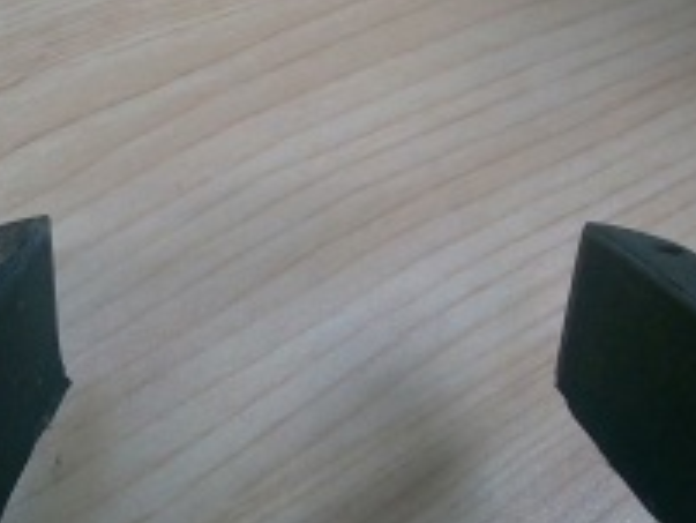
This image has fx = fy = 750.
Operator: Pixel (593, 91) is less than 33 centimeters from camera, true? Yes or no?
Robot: Yes
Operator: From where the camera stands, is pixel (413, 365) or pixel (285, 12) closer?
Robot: Pixel (413, 365)
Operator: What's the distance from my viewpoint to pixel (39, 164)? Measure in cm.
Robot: 12.8 centimeters
